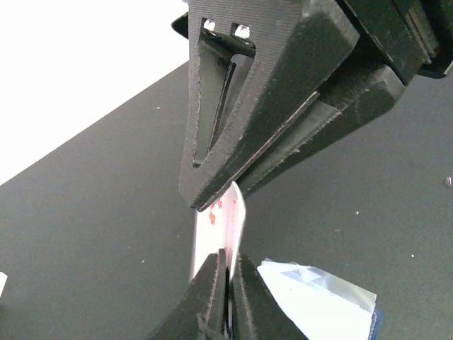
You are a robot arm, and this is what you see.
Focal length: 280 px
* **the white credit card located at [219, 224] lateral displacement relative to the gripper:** Left by 0.4 cm
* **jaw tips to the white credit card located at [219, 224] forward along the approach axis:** 1.8 cm
